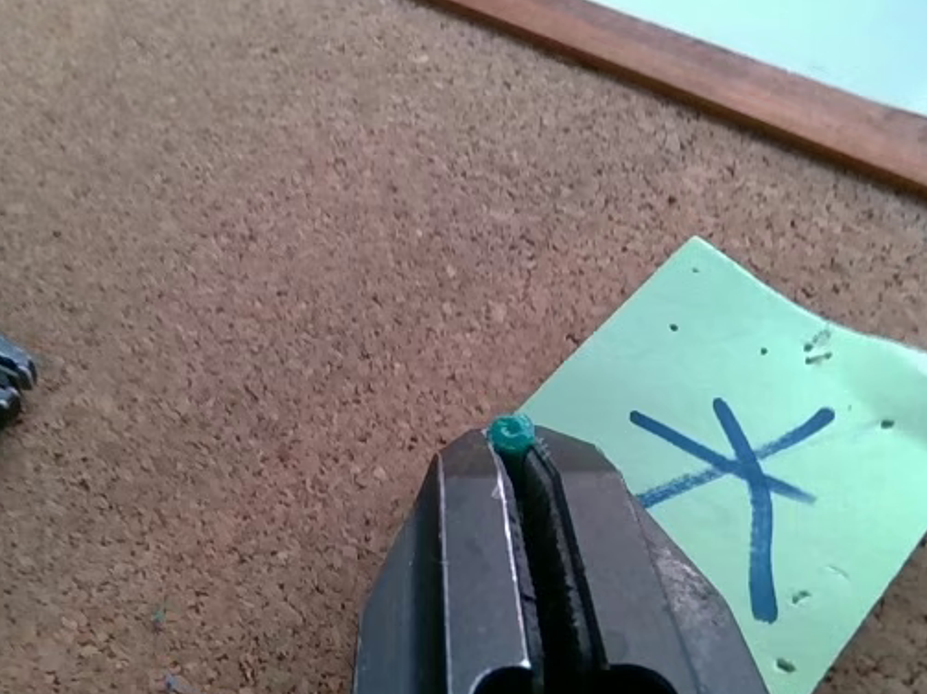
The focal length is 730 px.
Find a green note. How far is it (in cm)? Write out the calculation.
Location: (795, 446)
Opposite edges: (595, 332), (906, 556)
Apparent span = sqrt((906 - 595)**2 + (556 - 332)**2) = 383 px
Real span ~ 5.5 cm
Distance from the camera = focal length * real span / apparent span = 730 * 5.5 / 383 = 10.5 cm
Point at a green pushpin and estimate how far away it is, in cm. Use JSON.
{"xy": [513, 429], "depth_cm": 10.0}
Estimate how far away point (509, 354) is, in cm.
12.3
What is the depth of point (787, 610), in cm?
9.3
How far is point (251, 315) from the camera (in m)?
0.135
